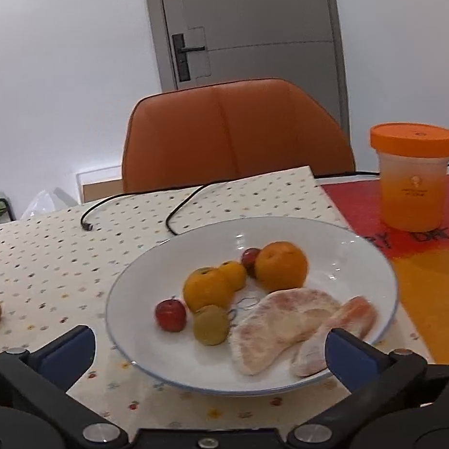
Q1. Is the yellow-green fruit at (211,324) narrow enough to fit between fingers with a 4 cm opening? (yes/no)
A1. Yes.

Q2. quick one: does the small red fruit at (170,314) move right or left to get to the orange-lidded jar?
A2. Right.

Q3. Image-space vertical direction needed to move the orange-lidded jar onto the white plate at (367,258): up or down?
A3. Down.

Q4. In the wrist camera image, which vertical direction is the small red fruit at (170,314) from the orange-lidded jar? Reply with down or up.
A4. Down.

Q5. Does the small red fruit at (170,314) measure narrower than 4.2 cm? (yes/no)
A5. Yes.

